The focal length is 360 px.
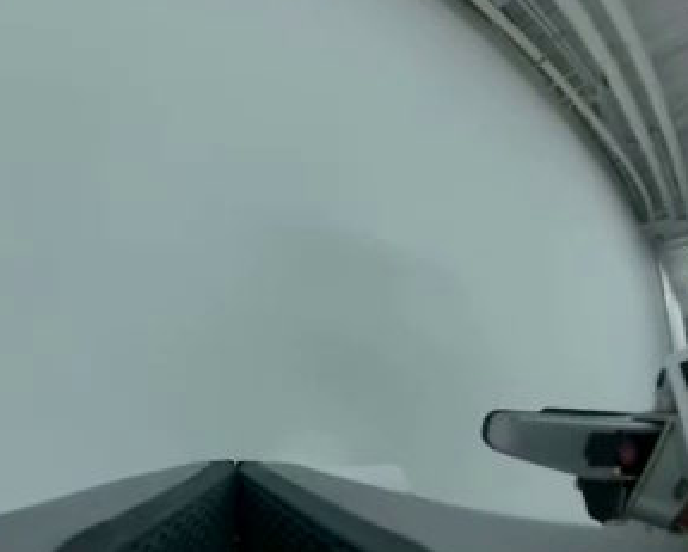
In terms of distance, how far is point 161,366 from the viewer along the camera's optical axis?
28.1 centimetres

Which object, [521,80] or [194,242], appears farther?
[521,80]

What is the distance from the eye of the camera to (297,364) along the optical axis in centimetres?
37.4

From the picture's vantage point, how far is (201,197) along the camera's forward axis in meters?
0.347

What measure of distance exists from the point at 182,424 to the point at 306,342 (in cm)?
15.7

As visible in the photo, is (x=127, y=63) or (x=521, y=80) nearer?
(x=127, y=63)

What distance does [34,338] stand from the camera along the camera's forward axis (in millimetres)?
215

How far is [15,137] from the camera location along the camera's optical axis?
0.231 metres

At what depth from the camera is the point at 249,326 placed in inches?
13.70

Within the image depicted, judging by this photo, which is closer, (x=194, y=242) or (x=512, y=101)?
(x=194, y=242)

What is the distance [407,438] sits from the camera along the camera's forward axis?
455 mm

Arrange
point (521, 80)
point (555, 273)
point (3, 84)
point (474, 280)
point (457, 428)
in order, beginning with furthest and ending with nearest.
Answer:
point (521, 80), point (555, 273), point (474, 280), point (457, 428), point (3, 84)

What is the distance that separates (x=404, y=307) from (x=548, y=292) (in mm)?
553

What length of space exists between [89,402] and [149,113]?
305mm

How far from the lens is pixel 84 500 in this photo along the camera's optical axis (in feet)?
0.198

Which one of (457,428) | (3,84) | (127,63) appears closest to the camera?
(3,84)

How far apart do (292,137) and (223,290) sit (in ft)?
0.771

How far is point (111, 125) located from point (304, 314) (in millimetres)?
291

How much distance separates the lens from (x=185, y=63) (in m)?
0.378

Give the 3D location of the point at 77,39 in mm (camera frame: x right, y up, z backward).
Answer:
(-284, 282, -291)

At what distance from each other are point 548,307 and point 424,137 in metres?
0.499

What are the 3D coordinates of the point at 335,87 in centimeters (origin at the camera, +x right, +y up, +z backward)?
(-0.1, 29.8, -54.6)

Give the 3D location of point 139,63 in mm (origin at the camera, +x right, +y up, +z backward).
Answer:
(-222, 256, -337)
